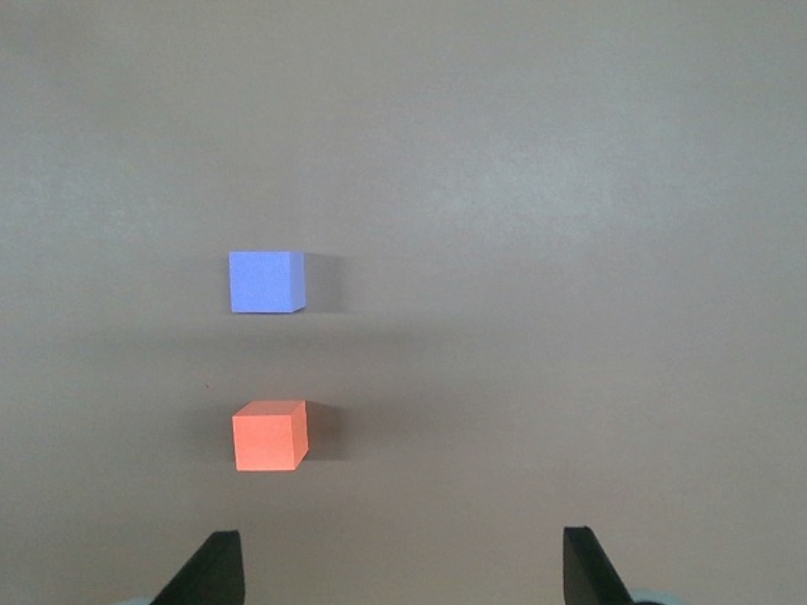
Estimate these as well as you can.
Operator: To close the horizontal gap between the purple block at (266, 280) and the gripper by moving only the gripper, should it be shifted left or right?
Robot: Left.
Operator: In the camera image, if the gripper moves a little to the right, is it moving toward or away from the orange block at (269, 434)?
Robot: Away from.
